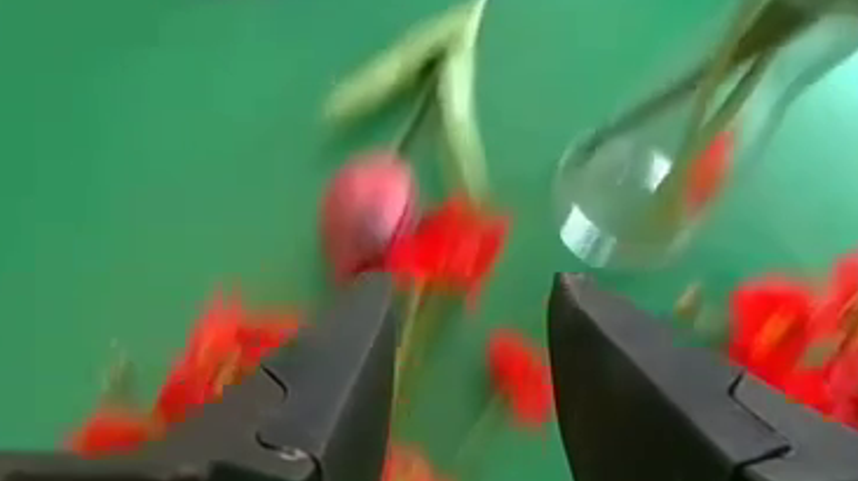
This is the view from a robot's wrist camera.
If the red blossom at x=516, y=360 were packed so it is in the same image column as the green leaf at x=385, y=76, would that mean pushing it right? Answer: no
If this photo were printed on thin paper and held up to a light, would the green leaf at x=385, y=76 look to the left or right of the red blossom at x=516, y=360 when seen from the back? Answer: right
Suppose the wrist-camera picture is spun 180 degrees. Of the dark red tulip at x=369, y=205 or the red blossom at x=516, y=360, which ends up closer to the image's top? Answer: the red blossom
